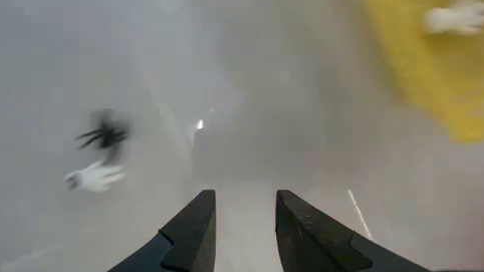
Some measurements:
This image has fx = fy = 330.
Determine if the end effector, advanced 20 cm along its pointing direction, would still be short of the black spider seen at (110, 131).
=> no
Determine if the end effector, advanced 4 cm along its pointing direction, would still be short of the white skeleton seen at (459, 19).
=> yes
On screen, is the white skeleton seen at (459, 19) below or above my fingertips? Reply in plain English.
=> The white skeleton seen at (459, 19) appears above the fingertips in the photo.
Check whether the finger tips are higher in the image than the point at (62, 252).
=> Yes.
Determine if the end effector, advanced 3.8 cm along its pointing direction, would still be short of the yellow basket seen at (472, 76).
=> yes
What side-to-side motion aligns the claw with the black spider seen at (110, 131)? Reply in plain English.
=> The left/right displacement of the black spider seen at (110, 131) relative to the tool tip is 8.1 cm left.
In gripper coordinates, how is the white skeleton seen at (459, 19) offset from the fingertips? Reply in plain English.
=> In gripper coordinates, the offset from the fingertips to the white skeleton seen at (459, 19) is 10.8 cm right, 6.2 cm up and 7.9 cm forward.
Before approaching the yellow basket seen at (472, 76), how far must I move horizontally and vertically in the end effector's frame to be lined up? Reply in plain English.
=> The in-plane displacement from the gripper axis to the yellow basket seen at (472, 76) amounts to 12.1 cm right and 3.4 cm up.
